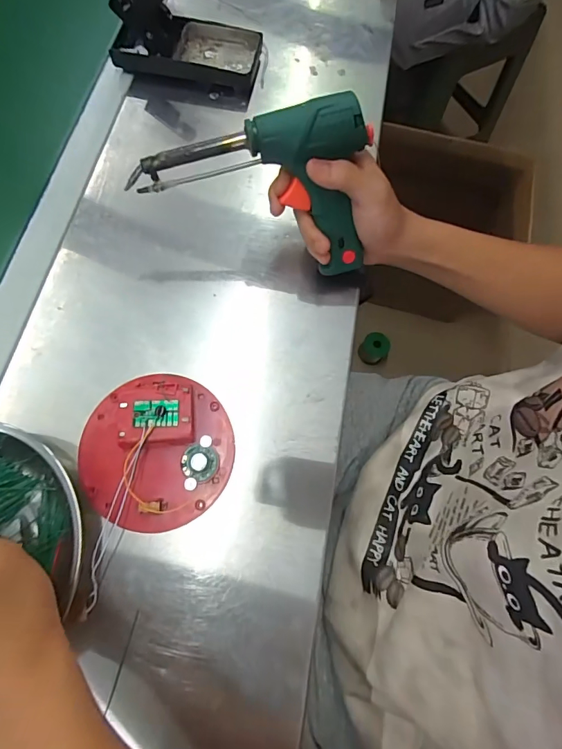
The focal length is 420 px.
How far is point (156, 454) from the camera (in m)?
0.327
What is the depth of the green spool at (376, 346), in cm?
111.6
